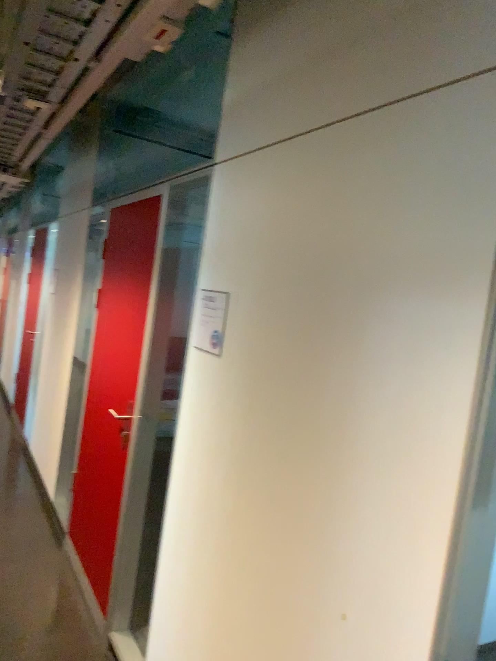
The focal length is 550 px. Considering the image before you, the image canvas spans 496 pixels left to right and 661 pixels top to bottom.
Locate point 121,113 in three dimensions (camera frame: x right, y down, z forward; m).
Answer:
(-0.89, -1.48, 3.88)

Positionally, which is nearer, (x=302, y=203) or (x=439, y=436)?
(x=439, y=436)

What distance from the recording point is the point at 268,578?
1.39 meters

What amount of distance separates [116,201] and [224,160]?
125cm

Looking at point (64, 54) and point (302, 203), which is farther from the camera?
point (64, 54)

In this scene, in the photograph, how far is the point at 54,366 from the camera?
13.6ft

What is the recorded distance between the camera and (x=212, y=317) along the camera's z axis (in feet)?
5.99

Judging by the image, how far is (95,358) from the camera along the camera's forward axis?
3072 millimetres

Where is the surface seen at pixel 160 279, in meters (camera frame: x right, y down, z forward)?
(-0.39, -0.20, 2.46)

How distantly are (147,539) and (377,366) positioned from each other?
1.68 meters

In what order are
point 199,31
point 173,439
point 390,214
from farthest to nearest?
point 199,31, point 173,439, point 390,214

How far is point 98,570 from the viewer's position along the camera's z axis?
106 inches

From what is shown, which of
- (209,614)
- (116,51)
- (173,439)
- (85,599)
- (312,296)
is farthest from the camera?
(85,599)

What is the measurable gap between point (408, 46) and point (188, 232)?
137 cm

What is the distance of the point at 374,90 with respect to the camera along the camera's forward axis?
3.98 ft

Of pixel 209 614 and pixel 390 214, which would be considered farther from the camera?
pixel 209 614

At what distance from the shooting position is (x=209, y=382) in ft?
5.90

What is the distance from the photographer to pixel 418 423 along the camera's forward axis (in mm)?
1033

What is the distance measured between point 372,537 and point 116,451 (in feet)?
5.69

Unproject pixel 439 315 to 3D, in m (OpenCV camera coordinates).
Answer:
(0.35, -0.02, 1.01)

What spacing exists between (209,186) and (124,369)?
1057mm

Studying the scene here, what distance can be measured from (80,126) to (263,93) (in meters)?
2.67

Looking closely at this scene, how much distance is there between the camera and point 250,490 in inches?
59.2
